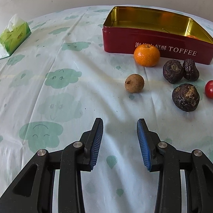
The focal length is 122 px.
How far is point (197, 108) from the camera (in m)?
0.146
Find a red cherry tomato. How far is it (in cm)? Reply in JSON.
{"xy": [212, 89], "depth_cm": 14.3}
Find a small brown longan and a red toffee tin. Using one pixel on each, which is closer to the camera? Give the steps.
Small brown longan: at (134, 83), depth ~ 14.7 cm
Red toffee tin: at (177, 45), depth ~ 18.9 cm
Comparison: 14.7 < 18.9
Closer: small brown longan
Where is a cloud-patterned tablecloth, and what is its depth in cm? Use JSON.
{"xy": [49, 98], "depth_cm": 15.5}
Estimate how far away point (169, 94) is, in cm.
16.0
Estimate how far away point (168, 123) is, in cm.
13.4
